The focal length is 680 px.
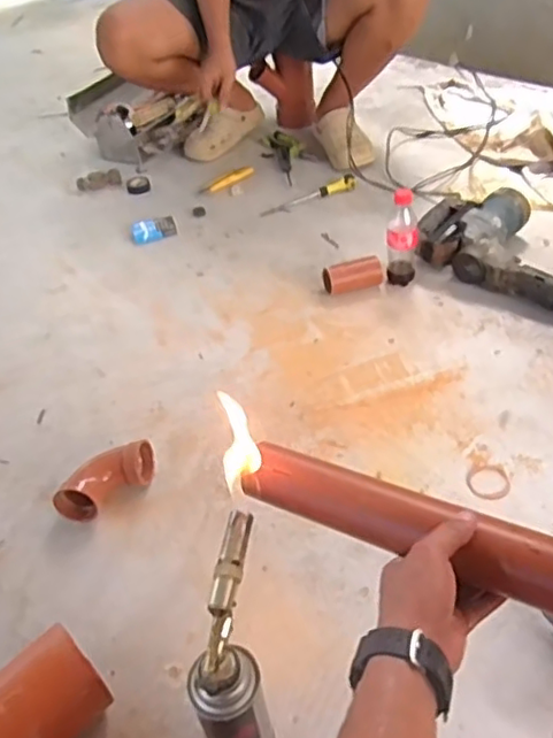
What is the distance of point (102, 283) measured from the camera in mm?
1346

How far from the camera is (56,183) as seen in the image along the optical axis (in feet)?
5.34

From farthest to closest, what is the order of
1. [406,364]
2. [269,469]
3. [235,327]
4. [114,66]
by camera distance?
[114,66] > [235,327] > [406,364] > [269,469]

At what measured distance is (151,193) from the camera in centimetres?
159.1

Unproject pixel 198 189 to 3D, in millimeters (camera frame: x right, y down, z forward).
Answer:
(-179, -413, 1556)

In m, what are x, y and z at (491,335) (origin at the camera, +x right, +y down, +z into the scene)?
(0.362, -0.057, 1.138)

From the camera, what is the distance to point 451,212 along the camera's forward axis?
1313 millimetres

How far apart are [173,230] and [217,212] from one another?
0.11 m

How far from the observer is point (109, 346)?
1.20 metres

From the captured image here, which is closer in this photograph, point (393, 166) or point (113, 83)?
point (393, 166)

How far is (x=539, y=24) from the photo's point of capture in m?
1.97

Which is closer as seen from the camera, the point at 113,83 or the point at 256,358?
the point at 256,358

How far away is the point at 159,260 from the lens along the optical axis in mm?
1391

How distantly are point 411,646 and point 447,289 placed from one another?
0.89m

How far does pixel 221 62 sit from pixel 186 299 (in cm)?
53.3

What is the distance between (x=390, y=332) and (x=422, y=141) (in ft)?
2.30

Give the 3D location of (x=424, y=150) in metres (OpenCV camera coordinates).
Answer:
(0.356, -0.526, 1.617)

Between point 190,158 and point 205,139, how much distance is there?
0.191 feet

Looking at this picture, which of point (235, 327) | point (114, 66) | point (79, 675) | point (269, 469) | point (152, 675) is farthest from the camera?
point (114, 66)

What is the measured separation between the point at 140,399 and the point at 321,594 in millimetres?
448

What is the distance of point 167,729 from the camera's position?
0.74 meters

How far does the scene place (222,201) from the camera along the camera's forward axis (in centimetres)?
153.3

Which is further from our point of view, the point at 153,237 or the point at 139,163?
the point at 139,163
